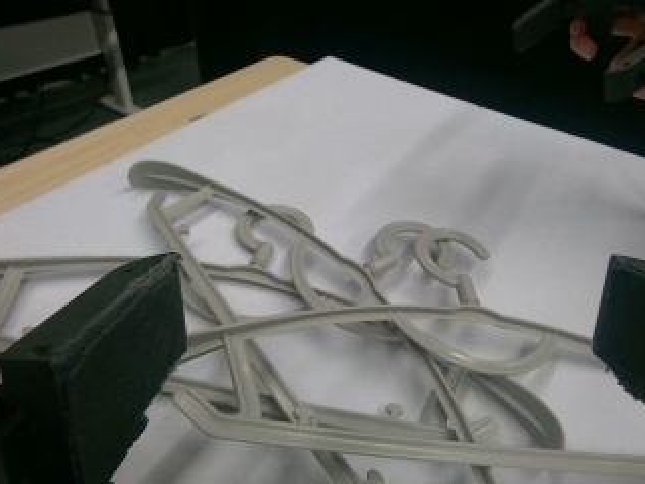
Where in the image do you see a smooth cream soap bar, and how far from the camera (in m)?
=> I can't see the smooth cream soap bar here.
Give a pixel on a straight shoulder bar, and its distance along the optical axis in m.
=> (408, 440), 0.23 m
